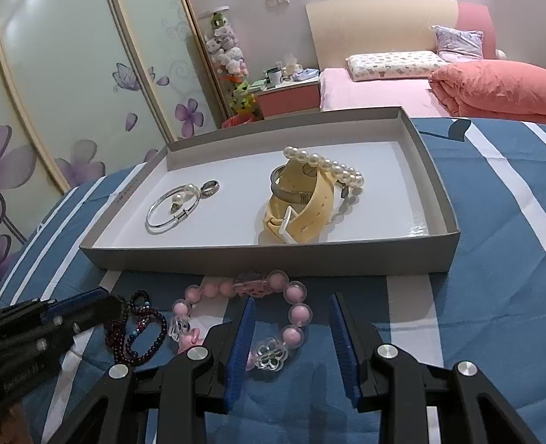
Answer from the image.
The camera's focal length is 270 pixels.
Q1. is the point at (286, 197) more distant from the lens than the point at (344, 286)
Yes or no?
A1. yes

Q2. what depth is the point at (248, 405) at
A rough figure will do. Spell it out.
A2. twelve centimetres

Q3. What distance is the point at (462, 48) from the camera at? A rough figure will do. Spell it out.
A3. one hundred twenty-nine centimetres

Q4. Say which is nearer to the lens: the point at (377, 28) or the point at (116, 246).
A4. the point at (116, 246)

Q5. How far does the point at (456, 272) lie from the point of view of this shot? A rough figure will do. Spell it out.
A5. fourteen centimetres

